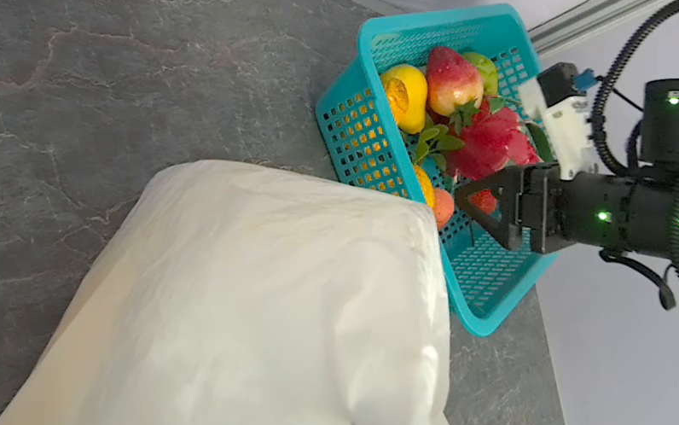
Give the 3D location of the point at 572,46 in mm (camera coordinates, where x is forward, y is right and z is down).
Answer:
(830, 350, -234)

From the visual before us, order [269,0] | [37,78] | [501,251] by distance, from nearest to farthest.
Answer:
[37,78] < [269,0] < [501,251]

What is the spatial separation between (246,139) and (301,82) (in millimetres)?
95

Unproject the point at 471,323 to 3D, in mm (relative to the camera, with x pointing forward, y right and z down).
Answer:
(469, 106, 80)

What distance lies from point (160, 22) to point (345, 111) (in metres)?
0.169

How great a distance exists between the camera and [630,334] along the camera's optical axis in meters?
0.763

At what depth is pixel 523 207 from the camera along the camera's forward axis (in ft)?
1.589

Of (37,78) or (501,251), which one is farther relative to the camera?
(501,251)

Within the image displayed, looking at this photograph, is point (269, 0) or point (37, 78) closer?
point (37, 78)

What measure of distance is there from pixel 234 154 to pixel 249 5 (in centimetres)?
14.3

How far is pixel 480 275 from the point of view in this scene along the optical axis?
1.887 ft

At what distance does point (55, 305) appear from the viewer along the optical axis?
0.357 meters

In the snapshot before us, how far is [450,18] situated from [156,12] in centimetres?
28.8

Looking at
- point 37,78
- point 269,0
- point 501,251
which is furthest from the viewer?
point 501,251

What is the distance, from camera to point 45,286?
1.165 feet

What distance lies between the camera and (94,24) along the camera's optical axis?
16.07 inches

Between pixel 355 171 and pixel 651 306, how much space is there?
18.38 inches

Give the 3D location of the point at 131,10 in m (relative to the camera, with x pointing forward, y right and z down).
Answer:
(0.433, -0.159, -0.146)

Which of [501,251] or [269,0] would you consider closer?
[269,0]

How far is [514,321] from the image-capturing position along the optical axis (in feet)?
2.379

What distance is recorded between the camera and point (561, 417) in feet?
2.458

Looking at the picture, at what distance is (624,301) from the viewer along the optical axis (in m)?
0.767

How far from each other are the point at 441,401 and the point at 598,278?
0.771 meters
